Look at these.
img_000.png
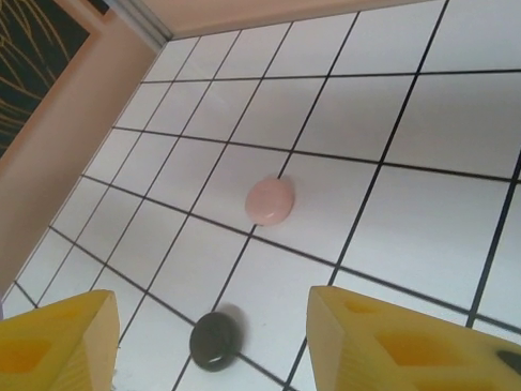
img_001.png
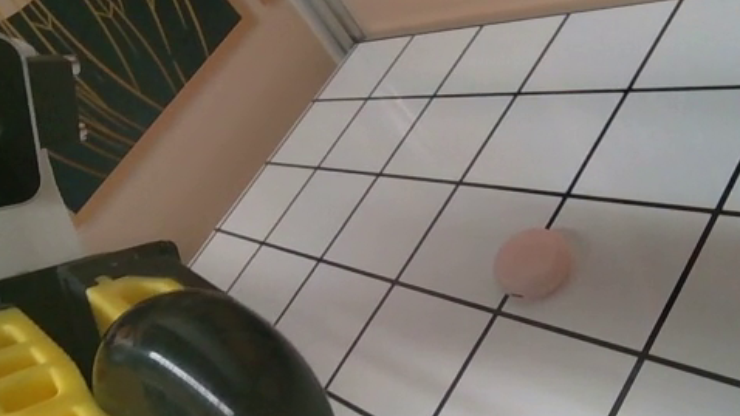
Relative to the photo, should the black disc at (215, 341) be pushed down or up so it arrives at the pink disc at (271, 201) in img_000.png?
Up
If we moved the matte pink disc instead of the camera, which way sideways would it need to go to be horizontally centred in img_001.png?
Left
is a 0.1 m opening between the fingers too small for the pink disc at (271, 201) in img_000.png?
No
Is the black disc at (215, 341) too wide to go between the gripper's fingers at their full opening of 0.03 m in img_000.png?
Yes
